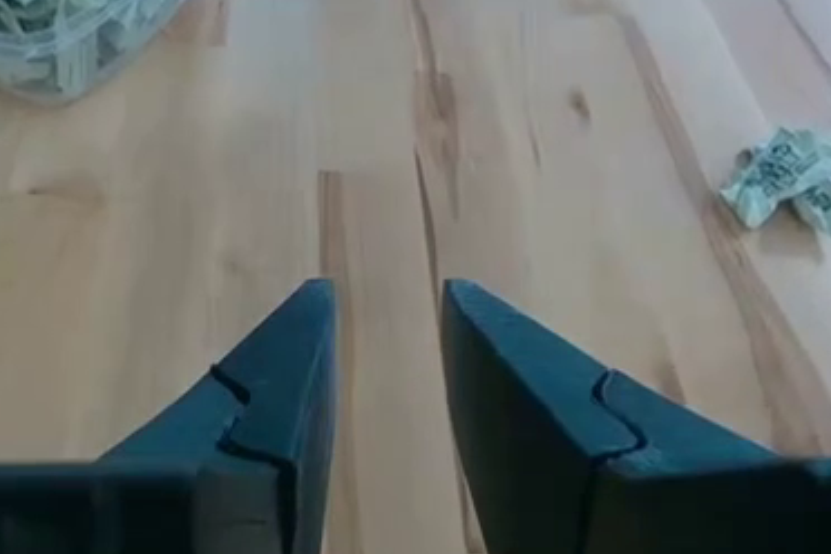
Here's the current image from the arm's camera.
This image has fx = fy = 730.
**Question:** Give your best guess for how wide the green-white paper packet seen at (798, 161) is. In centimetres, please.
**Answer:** 2.5

